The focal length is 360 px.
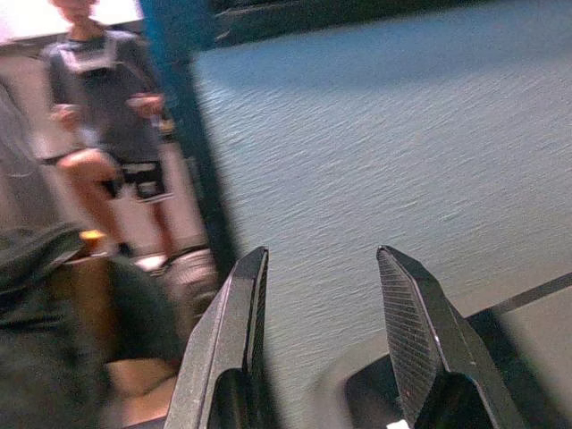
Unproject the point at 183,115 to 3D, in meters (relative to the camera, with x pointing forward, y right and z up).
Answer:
(0.280, -0.080, 0.073)

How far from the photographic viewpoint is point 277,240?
323 millimetres

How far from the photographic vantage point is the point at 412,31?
0.30 m

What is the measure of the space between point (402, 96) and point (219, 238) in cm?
20.0

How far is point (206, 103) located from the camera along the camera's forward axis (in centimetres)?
28.1

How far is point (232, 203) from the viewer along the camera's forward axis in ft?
1.00

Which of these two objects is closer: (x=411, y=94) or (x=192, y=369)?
(x=192, y=369)

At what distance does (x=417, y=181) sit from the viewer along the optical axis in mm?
334

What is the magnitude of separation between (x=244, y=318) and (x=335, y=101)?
0.26 meters

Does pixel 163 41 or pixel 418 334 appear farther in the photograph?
pixel 163 41

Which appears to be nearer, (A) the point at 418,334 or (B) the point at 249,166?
(A) the point at 418,334

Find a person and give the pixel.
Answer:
[104,117]

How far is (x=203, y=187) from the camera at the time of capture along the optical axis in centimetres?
29.7

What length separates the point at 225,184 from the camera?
30.1 centimetres

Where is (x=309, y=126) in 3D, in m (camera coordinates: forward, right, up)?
(0.301, 0.020, 0.069)

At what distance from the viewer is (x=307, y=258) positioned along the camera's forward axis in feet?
1.09

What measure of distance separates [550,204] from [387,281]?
0.36 m

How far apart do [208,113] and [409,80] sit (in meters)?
0.17
